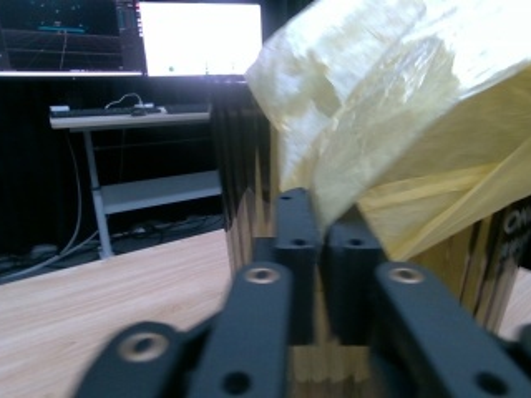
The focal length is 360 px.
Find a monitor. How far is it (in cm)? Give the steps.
Location: (201, 37)
Edges: (141, 38), (261, 38)
Span in the image = 261 - 141 = 120 px
Physical span ≈ 57.2 cm
Depth = focal length · physical span / span in the image = 360 · 57.2 / 120 = 171.6 cm
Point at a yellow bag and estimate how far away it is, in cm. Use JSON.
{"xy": [440, 103], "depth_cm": 9.1}
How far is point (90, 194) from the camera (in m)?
1.82
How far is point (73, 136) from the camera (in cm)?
172.8
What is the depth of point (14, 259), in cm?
176.9
